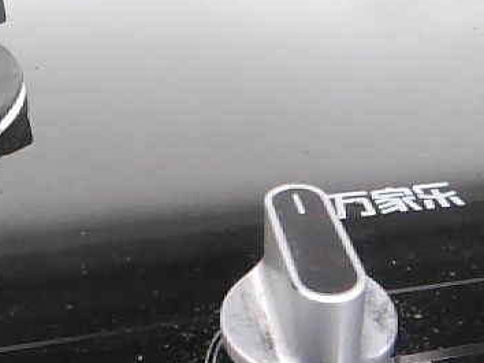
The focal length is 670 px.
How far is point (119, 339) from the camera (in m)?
0.179
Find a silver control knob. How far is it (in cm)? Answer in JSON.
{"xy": [306, 311], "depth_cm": 13.2}
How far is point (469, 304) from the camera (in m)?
0.192
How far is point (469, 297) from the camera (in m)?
0.195
